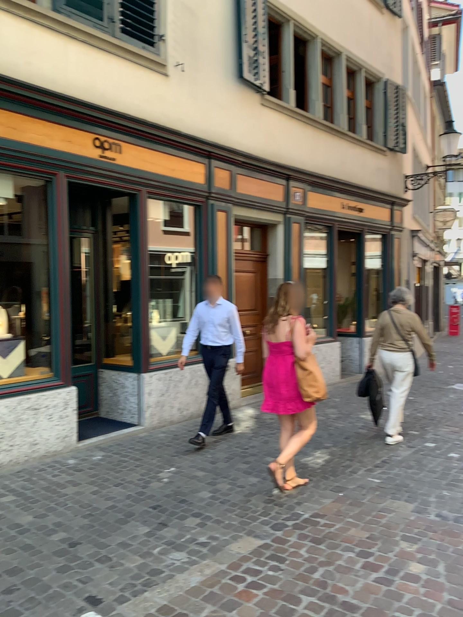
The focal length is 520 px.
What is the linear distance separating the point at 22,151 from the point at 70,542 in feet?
10.9

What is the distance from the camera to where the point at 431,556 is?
10.0 ft

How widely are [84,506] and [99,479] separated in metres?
0.52

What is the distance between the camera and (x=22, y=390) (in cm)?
491

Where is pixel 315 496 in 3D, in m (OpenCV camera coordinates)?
(0.65, 1.47, 4.00)

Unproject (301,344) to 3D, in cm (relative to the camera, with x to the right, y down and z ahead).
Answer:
(54, 30, 404)

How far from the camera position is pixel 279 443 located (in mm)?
4293

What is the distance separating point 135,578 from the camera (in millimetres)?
2883

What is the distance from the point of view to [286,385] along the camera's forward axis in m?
4.02

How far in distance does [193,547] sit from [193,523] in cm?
34

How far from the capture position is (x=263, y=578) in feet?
9.35

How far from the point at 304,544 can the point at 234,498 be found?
34.2 inches

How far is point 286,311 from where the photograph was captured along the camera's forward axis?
4133 mm

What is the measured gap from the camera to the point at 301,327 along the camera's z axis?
4051mm

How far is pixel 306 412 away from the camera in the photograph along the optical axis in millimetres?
4152

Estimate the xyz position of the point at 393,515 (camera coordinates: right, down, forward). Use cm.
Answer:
(113, 147, 362)
